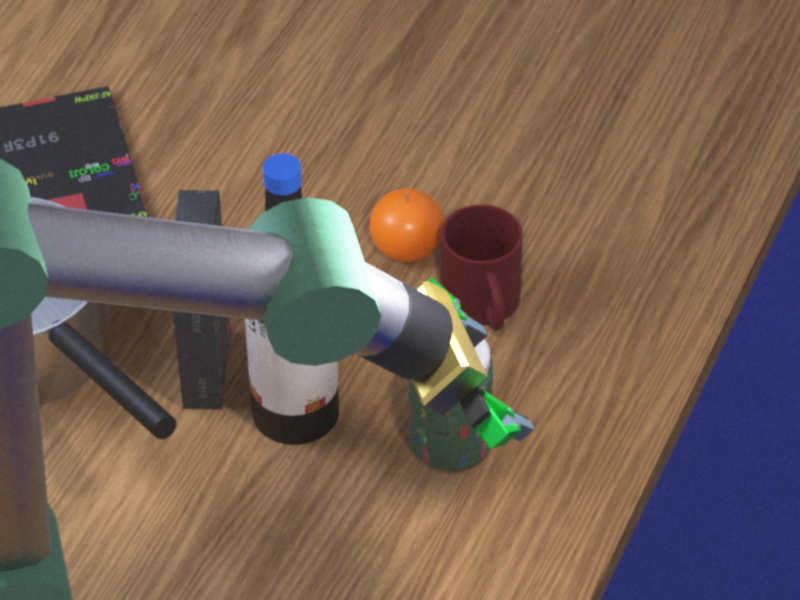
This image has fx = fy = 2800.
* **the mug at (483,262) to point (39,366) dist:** 0.40 m
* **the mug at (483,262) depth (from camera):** 2.44 m
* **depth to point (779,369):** 3.59 m
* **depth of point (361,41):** 2.75 m
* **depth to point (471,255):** 2.53 m
